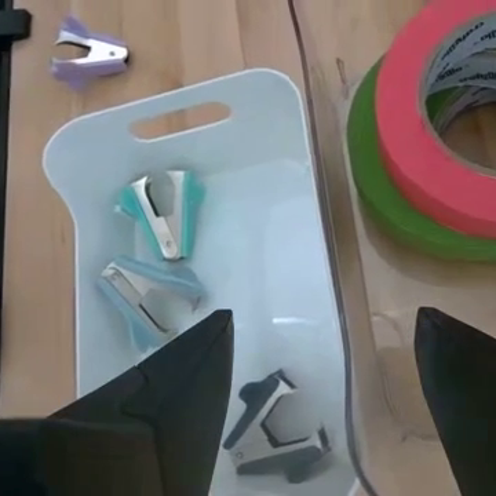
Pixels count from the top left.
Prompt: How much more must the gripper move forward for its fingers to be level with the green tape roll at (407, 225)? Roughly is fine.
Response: It's 10 centimeters.

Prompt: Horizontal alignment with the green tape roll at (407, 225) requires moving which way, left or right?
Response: From what I can see, right.

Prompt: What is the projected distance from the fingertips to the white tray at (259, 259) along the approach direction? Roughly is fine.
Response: Close to 16 centimeters.

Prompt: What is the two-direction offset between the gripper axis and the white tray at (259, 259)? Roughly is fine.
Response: The in-plane displacement from the gripper axis to the white tray at (259, 259) amounts to 3 centimeters to the left and 4 centimeters down.

